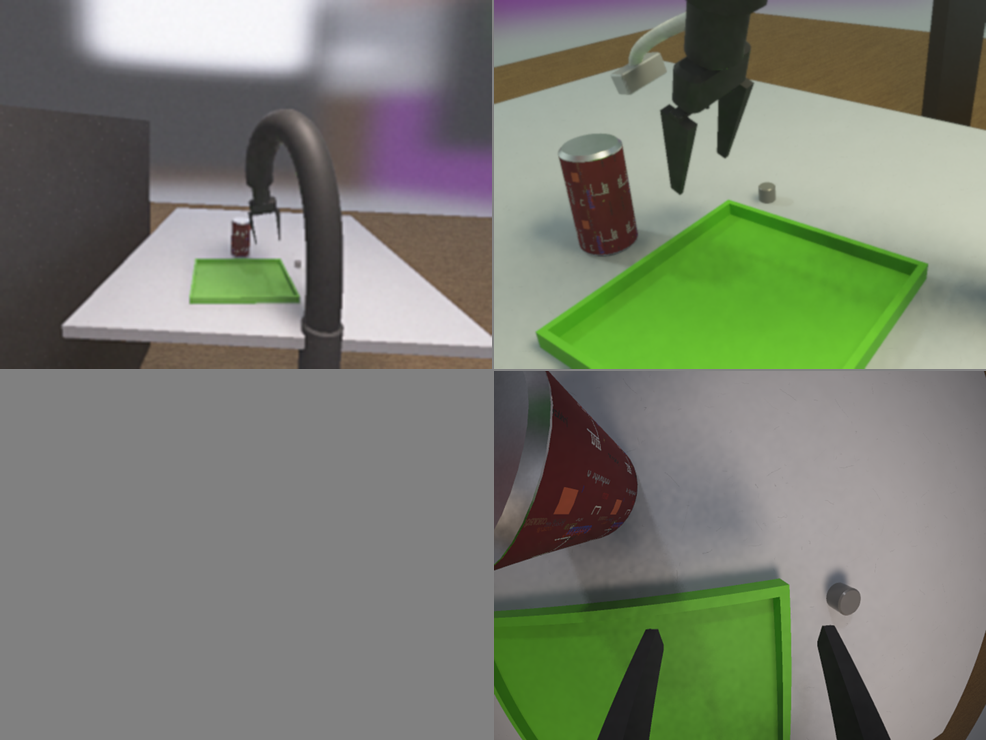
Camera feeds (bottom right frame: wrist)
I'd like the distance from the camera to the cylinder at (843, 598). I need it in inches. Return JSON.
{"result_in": 6.9}
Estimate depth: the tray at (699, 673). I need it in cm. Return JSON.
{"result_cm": 18.0}
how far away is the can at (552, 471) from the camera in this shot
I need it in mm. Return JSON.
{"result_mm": 46}
